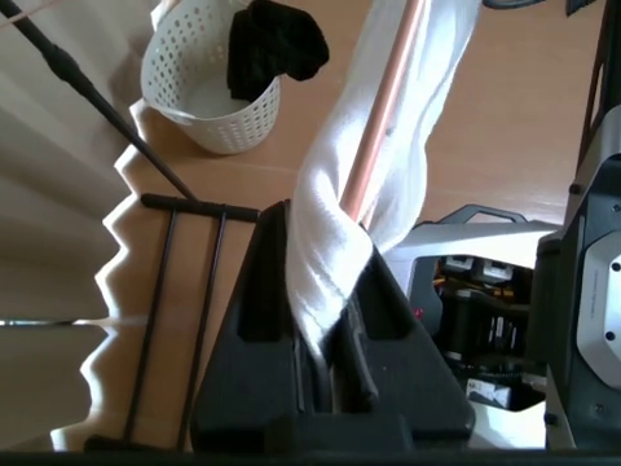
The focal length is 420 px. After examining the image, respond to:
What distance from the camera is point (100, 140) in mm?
1138

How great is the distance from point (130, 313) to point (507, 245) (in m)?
1.057

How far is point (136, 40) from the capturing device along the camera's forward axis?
1.268 m

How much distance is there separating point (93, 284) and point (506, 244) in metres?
1.121

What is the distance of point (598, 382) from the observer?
15.31 inches

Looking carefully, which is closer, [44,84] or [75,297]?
[44,84]

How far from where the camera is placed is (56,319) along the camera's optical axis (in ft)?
3.389

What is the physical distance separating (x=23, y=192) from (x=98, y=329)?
54.4 centimetres

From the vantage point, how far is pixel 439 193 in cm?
130.9

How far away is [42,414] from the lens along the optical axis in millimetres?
1023

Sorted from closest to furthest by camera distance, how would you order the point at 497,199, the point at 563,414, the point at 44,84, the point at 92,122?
1. the point at 563,414
2. the point at 44,84
3. the point at 92,122
4. the point at 497,199

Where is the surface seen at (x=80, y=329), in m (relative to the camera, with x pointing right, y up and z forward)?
(-0.664, -0.279, 1.154)

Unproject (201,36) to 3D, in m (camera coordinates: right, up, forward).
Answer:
(-0.337, 0.603, 1.261)

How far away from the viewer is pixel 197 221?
4.295 feet

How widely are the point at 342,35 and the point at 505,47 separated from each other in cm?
52.8

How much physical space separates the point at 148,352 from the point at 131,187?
1.756 ft

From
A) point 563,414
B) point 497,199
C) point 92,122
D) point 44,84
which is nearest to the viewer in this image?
point 563,414

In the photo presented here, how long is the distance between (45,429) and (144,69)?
100.1cm

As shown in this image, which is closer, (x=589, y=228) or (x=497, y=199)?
(x=589, y=228)

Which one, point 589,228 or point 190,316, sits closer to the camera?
point 589,228

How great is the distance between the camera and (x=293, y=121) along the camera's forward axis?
4.540 ft

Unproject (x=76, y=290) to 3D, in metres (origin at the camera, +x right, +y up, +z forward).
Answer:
(-0.659, -0.163, 1.127)

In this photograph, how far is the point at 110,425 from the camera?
3.878 feet
